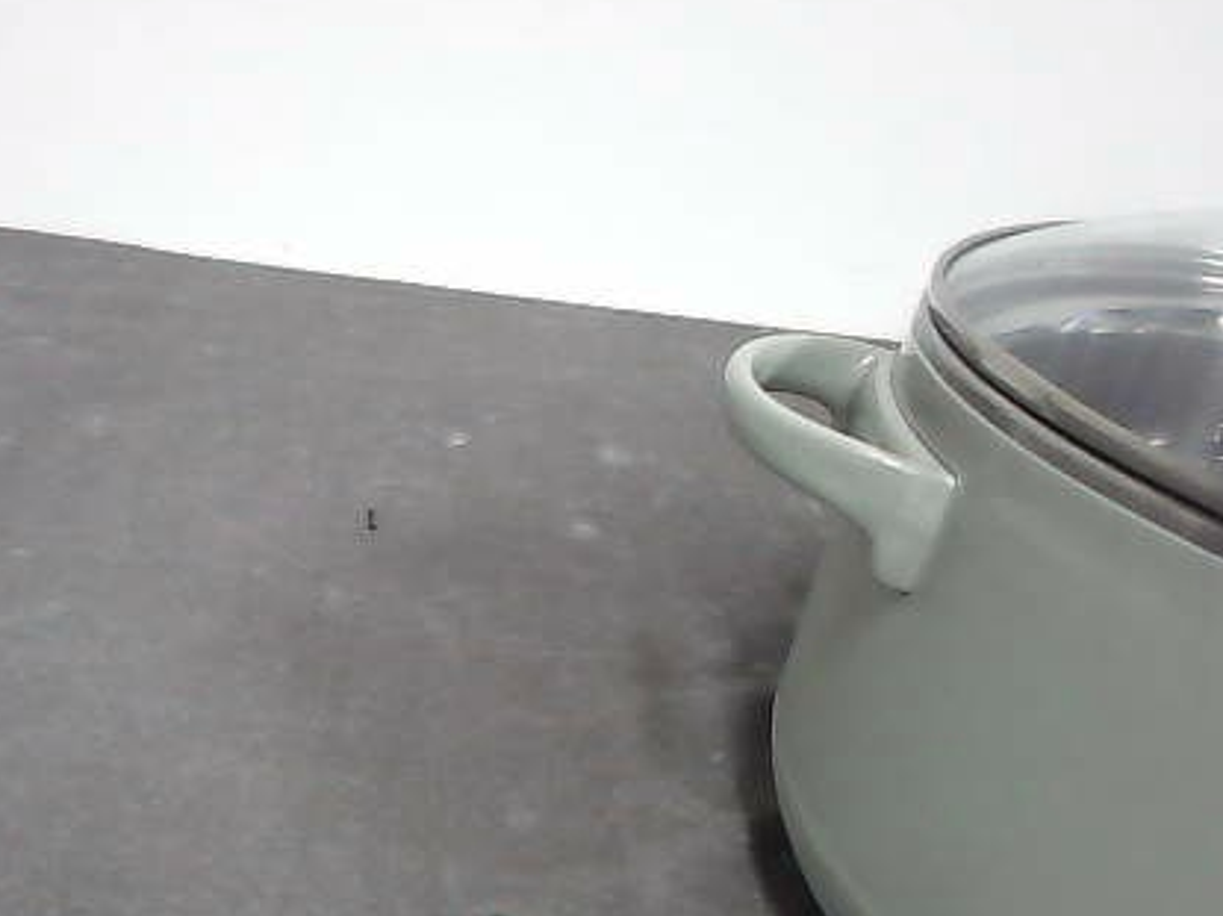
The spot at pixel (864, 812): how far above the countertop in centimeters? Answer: It's 5.5 centimeters up.
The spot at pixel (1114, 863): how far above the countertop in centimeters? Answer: It's 8.2 centimeters up.
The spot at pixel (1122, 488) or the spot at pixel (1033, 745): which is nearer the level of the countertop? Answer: It's the spot at pixel (1033, 745).
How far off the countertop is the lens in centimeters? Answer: The camera is at 21.4 centimeters.
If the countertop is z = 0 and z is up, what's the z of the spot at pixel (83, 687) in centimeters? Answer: Its height is 0.0 centimeters.
